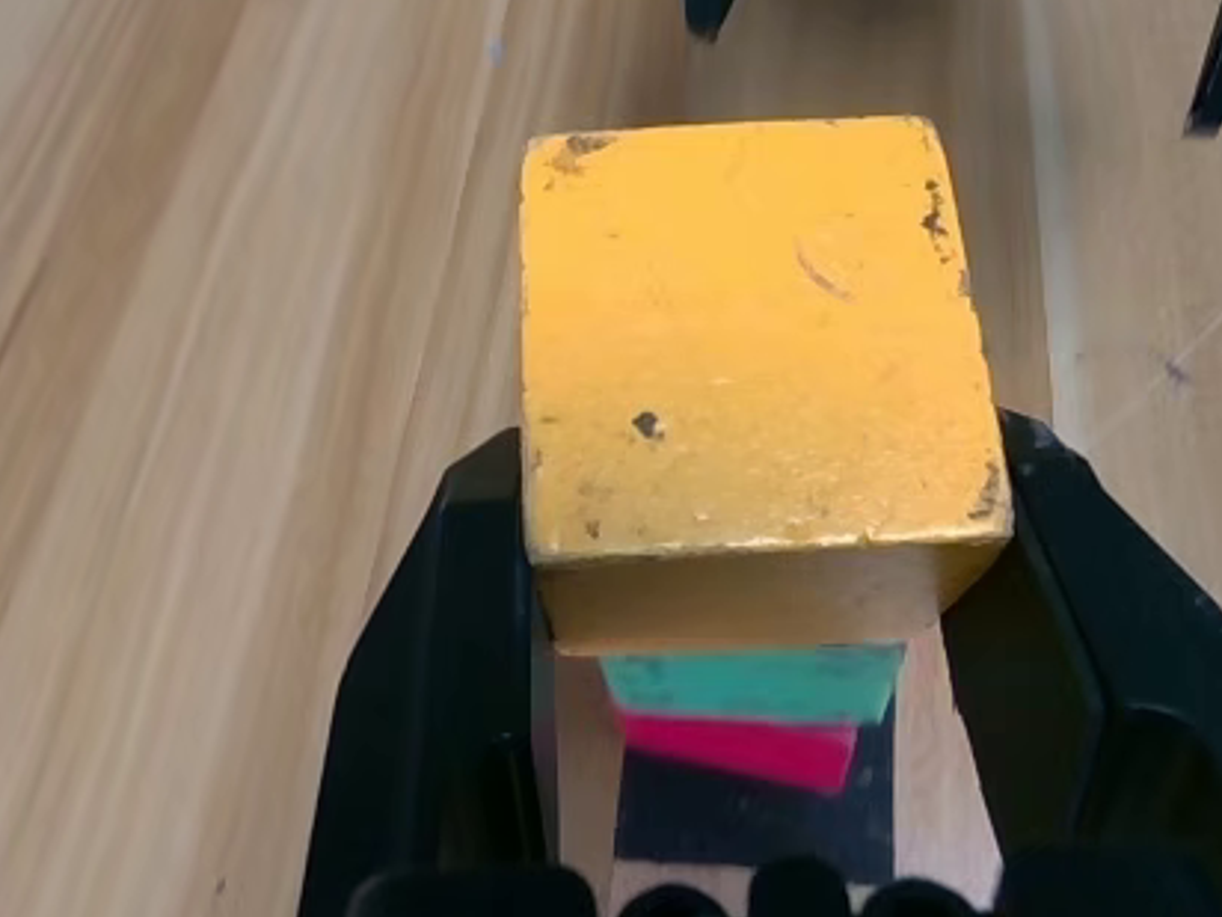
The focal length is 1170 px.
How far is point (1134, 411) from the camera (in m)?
0.238
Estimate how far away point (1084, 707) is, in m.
0.082
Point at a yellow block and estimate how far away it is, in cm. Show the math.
Position in the image: (766, 467)
Edge pixels: (523, 395), (989, 377)
Size in pixels = √((989 - 523)² + (395 - 377)²) = 466 px
Real size ≈ 3.8 cm
Depth = focal length × real size / size in pixels = 1170 × 3.8 / 466 = 9.5 cm
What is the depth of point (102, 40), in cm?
33.5
